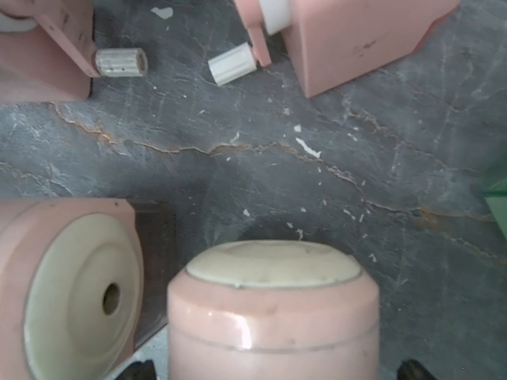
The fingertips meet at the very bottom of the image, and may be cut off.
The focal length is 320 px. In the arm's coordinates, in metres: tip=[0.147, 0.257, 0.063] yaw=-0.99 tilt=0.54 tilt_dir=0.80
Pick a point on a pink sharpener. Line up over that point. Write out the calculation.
Pink sharpener: pixel (272, 321)
Where the gripper would land: (276, 377)
Gap right in the image: about 0.003 m
Gap up in the image: about 0.025 m
Image right, in the arm's axes = (cos(yaw), sin(yaw)) = (cos(-0.99), sin(-0.99)) = (0.549, -0.836)
Image up, in the arm's axes = (-sin(yaw), cos(yaw)) = (0.836, 0.549)
Move = gap right * image right + gap up * image up = 0.003 * (0.549, -0.836) + 0.025 * (0.836, 0.549) = (0.023, 0.011) m
Goal = tip + move = (0.147, 0.257) + (0.023, 0.011) = (0.170, 0.268) m
Length of the move = sqrt(0.023^2 + 0.011^2) = 0.025 m
Already lined up (within 0.02 m)? 0.025 >= 0.02, so no
